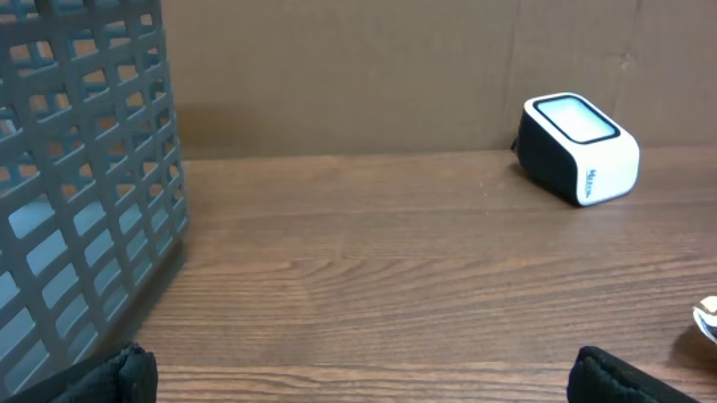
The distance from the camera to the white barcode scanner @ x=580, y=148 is 18 in.
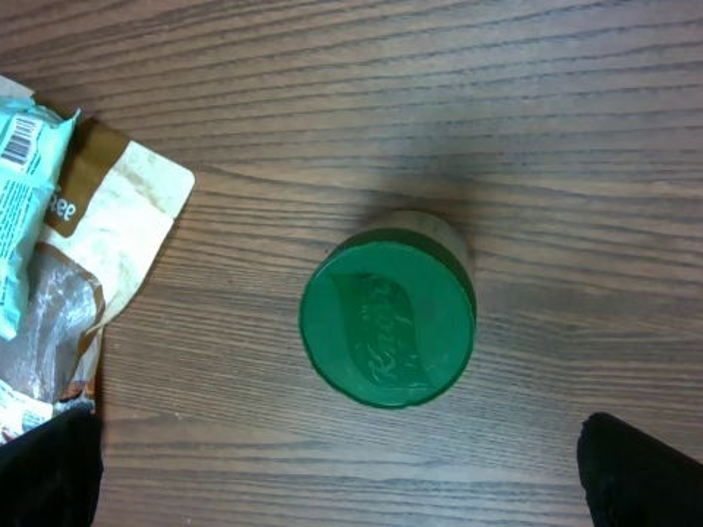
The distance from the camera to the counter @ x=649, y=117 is 8 in.
